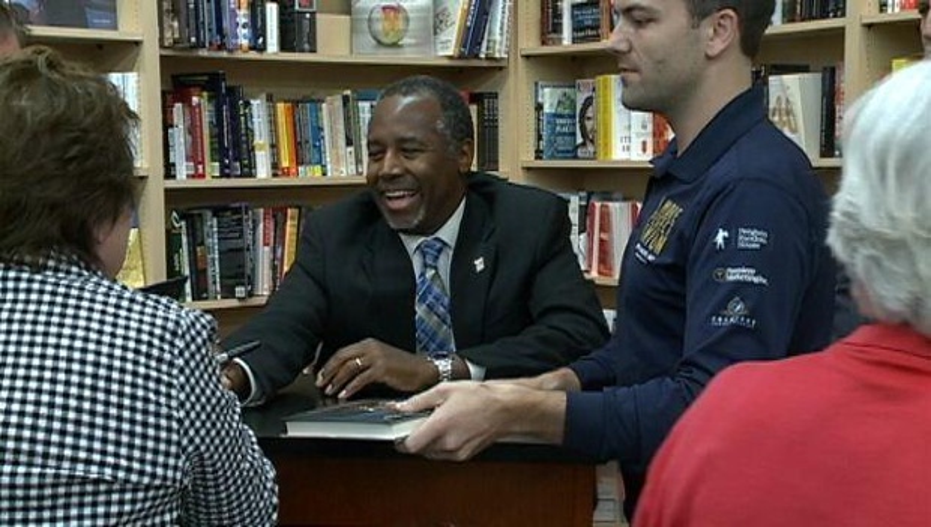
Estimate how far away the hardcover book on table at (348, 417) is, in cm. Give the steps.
Opposite edges: (285, 420), (422, 420)
Physical size: about 18.9 cm
Size in the image = 422 - 285 = 137 px
Focal length: about 1260 px
Distance from the camera = focal length * physical size / size in the image = 1260 * 18.9 / 137 = 173.8 cm
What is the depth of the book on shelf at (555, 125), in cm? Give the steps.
Opposite edges: (555, 82), (555, 159)
Physical size: about 27.2 cm
Size in the image = 159 - 82 = 77 px
Distance from the camera = focal length * physical size / size in the image = 1260 * 27.2 / 77 = 445.1 cm
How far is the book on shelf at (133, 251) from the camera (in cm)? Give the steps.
Opposite edges: (135, 213), (140, 287)
Physical size: about 21.8 cm
Size in the image = sqrt((140 - 135)^2 + (287 - 213)^2) = 74 px
Distance from the camera = focal length * physical size / size in the image = 1260 * 21.8 / 74 = 371.2 cm
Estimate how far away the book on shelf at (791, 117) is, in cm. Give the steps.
Opposite edges: (812, 72), (812, 162)
Physical size: about 25.8 cm
Size in the image = 162 - 72 = 90 px
Distance from the camera = focal length * physical size / size in the image = 1260 * 25.8 / 90 = 361.2 cm
